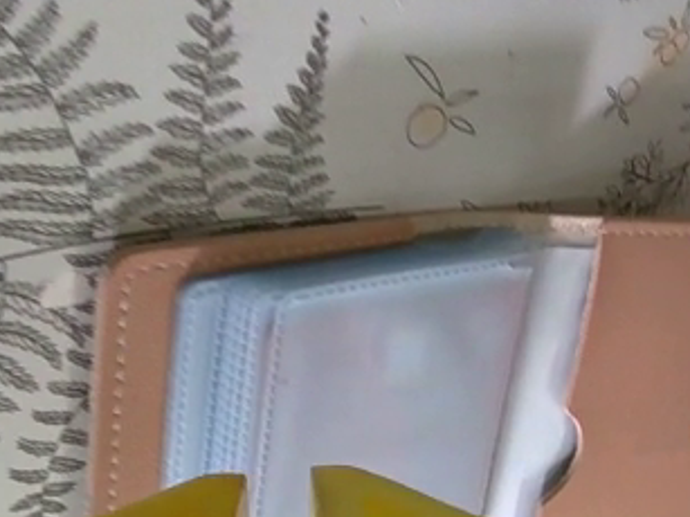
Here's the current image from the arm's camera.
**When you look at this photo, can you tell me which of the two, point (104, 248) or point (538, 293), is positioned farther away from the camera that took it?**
Point (538, 293)

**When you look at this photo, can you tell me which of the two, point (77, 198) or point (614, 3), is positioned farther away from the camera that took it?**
Point (614, 3)

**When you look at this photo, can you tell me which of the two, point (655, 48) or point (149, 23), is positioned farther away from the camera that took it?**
Point (655, 48)

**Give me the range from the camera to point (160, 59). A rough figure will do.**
Roughly 5 inches

